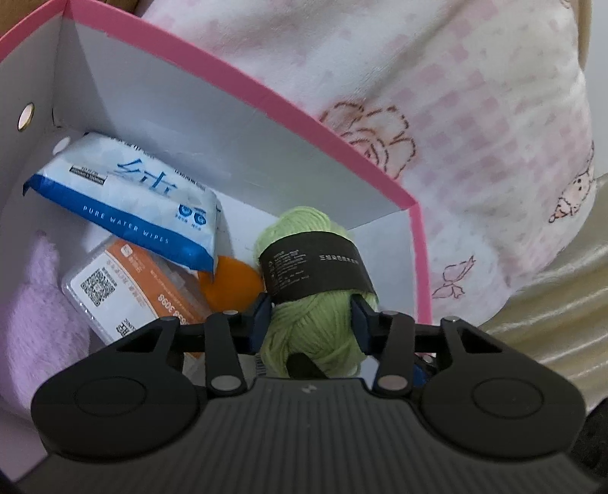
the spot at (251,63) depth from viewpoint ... 14.6 cm
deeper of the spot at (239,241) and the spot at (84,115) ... The spot at (239,241)
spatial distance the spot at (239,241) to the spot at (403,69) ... 17.6 cm
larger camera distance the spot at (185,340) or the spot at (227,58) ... The spot at (227,58)
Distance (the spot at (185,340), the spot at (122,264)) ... 7.2 cm
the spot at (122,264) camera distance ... 12.7 cm
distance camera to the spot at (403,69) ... 15.6 cm
